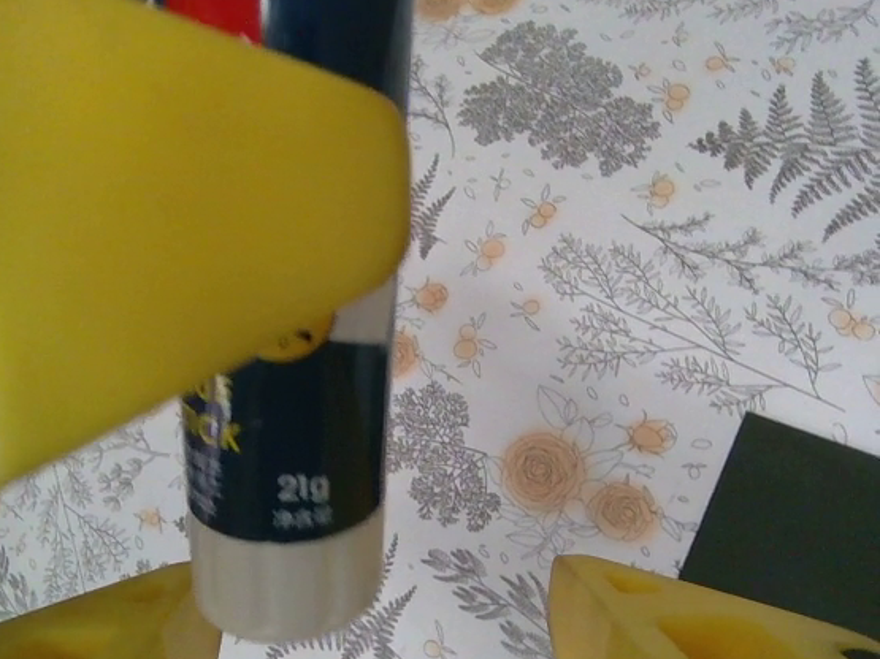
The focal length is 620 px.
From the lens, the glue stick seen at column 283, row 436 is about 6.2 cm away.
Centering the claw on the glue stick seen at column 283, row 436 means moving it 1.1 cm to the left and 3.8 cm up.
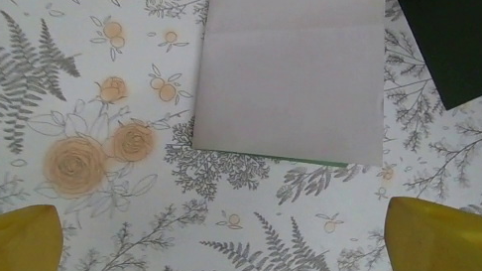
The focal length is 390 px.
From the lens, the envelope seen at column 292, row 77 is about 25.1 cm away.
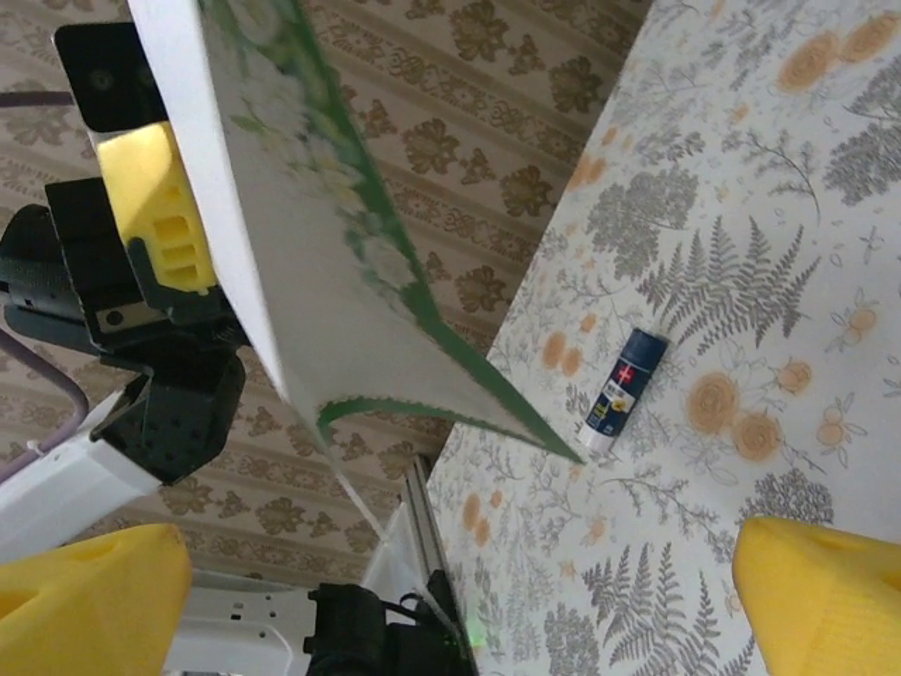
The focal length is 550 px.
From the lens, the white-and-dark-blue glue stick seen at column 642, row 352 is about 39.9 cm away.
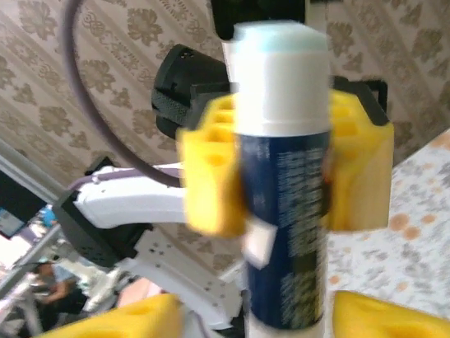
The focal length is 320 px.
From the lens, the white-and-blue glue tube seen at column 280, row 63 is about 6.8 cm away.
